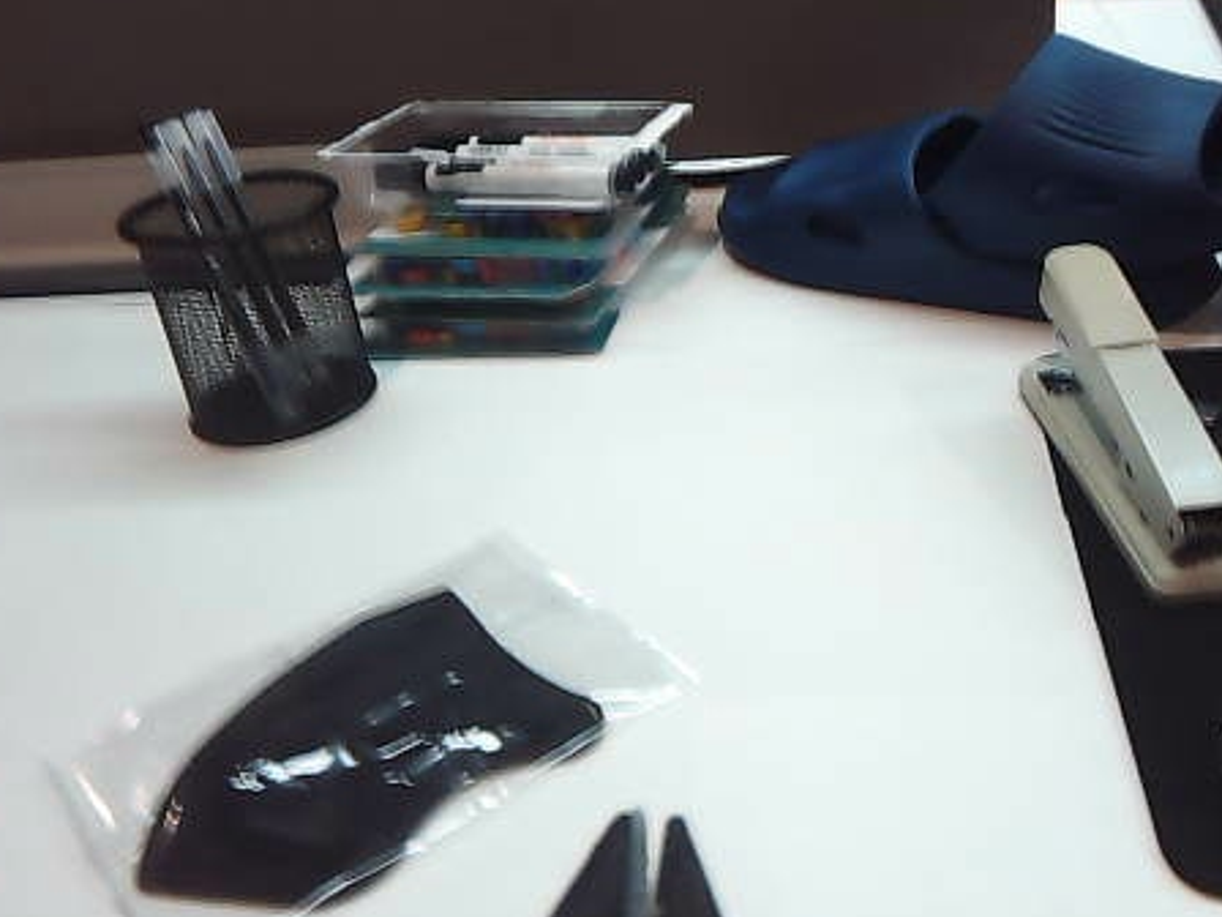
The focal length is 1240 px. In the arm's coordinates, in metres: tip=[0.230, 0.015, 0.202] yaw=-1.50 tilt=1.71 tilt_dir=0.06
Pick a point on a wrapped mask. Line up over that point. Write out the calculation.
Wrapped mask: at (366, 743)
Where the gripper would land: below the picture
Gap right in the picture ≈ -0.132 m
Gap up in the picture ≈ 0.222 m
Picture right, in the arm's axes = (cos(yaw), sin(yaw)) = (cos(-1.50), sin(-1.50)) = (0.071, -0.997)
Picture up, in the arm's axes = (-sin(yaw), cos(yaw)) = (0.997, 0.071)
Move = gap right * picture right + gap up * picture up = -0.132 * (0.071, -0.997) + 0.222 * (0.997, 0.071) = (0.212, 0.147) m
Goal = tip + move = (0.230, 0.015) + (0.212, 0.147) = (0.442, 0.162) m
Distance to move = sqrt(0.212^2 + 0.147^2) = 0.258 m
Lined up to begin with (within 0.02 m)? 0.258 >= 0.02, so no
